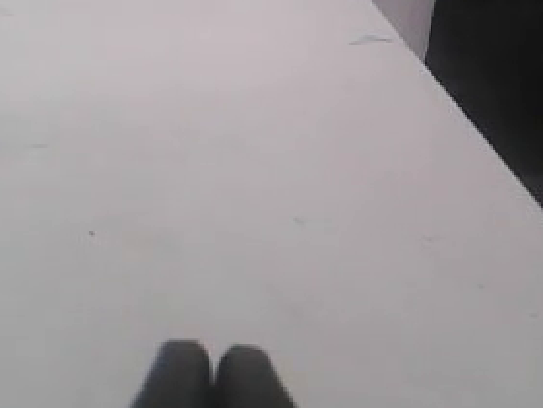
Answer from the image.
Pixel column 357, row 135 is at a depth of 54 cm.
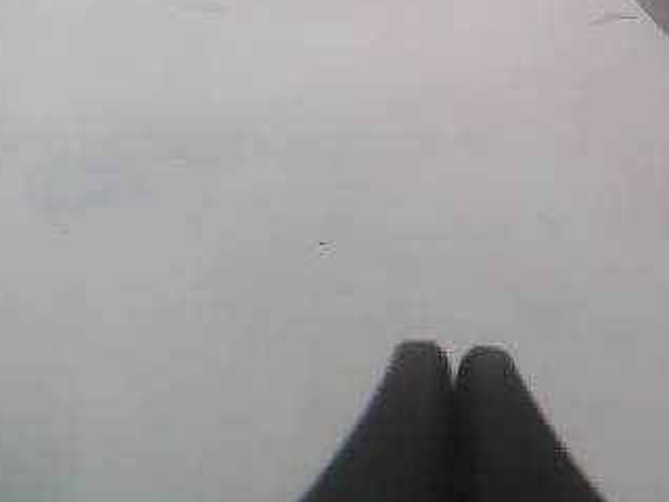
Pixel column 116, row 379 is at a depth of 39 cm.
